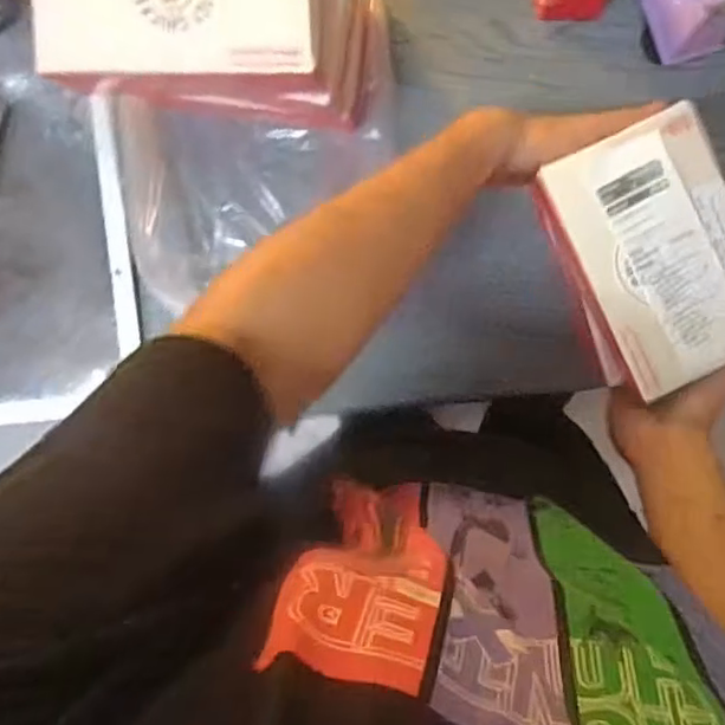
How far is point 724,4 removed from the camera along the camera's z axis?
0.53m

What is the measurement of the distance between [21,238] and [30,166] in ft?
0.21

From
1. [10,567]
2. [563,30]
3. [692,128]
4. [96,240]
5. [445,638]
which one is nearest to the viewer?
[10,567]

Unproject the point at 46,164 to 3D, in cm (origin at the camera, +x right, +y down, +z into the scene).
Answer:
(-26.8, -17.6, 69.0)

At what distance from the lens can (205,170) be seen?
65.1 cm

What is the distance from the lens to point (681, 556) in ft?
1.48

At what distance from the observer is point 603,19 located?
612 millimetres

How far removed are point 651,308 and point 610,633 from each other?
23.7 centimetres

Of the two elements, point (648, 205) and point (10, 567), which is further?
point (648, 205)

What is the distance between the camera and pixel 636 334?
0.46 metres

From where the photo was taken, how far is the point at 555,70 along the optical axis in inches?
25.10

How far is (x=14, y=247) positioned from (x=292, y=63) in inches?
14.04

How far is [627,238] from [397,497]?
0.735 feet

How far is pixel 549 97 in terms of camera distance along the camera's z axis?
651 millimetres

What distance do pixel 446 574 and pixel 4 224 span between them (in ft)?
1.89

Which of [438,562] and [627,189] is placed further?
[627,189]

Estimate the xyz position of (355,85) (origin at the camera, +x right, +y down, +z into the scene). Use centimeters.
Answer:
(-0.1, -24.1, 63.0)

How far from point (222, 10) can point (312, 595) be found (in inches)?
15.07

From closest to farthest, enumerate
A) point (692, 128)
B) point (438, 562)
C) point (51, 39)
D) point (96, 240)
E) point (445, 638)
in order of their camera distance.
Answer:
1. point (445, 638)
2. point (438, 562)
3. point (692, 128)
4. point (51, 39)
5. point (96, 240)

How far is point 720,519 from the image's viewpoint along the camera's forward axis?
1.463 feet

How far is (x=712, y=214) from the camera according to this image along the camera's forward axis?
0.45 m

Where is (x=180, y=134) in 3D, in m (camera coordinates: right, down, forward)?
(-0.145, -0.192, 0.634)

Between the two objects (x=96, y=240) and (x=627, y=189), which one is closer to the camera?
(x=627, y=189)
